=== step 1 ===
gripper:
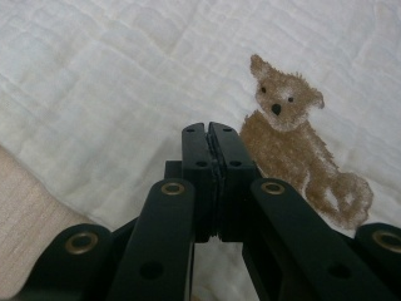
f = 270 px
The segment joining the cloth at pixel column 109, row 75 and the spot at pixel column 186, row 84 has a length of 1.3 inches.
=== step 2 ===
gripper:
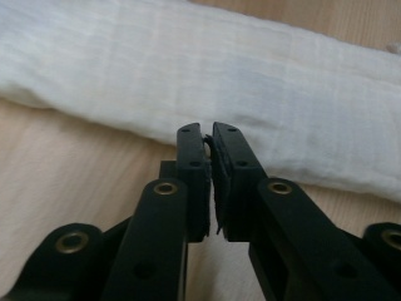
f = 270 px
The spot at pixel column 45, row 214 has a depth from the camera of 4.1 inches.
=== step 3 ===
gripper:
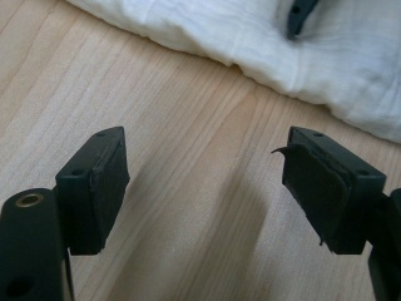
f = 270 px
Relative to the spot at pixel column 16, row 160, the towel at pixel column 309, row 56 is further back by 1.0 inches.
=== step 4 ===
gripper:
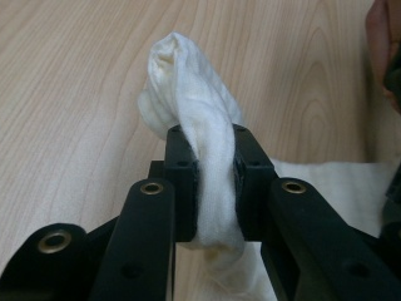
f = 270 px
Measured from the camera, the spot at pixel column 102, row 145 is 6.2 inches away.
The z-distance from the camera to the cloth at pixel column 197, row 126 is 3.9 inches.
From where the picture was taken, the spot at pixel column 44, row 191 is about 5.6 inches away.
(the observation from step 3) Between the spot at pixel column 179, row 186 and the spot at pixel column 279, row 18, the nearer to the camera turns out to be the spot at pixel column 179, row 186.
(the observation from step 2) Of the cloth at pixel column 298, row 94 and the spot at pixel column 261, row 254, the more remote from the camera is the cloth at pixel column 298, row 94.
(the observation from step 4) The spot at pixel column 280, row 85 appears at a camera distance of 7.7 inches.
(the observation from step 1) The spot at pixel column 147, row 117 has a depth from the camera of 4.5 inches.
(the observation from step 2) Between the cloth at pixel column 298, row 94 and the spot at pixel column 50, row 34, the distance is 4.7 inches.
